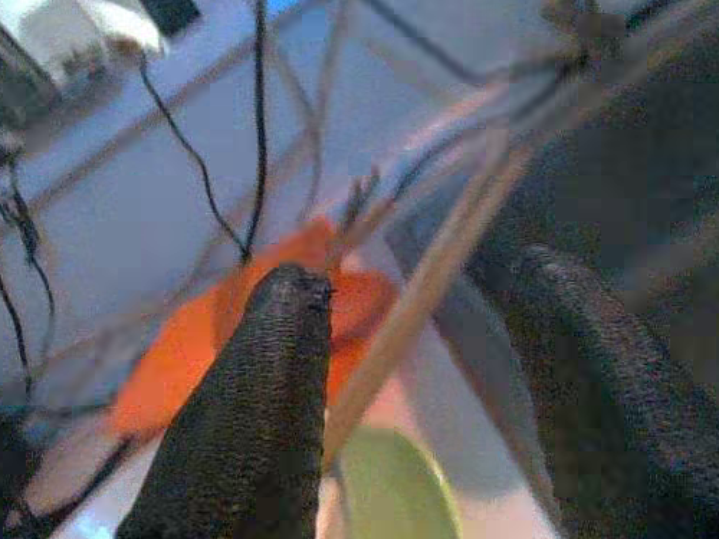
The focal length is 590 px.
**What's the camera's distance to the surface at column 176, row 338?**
453mm

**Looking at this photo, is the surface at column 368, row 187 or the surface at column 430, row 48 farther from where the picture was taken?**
the surface at column 430, row 48

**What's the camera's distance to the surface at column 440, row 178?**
536mm

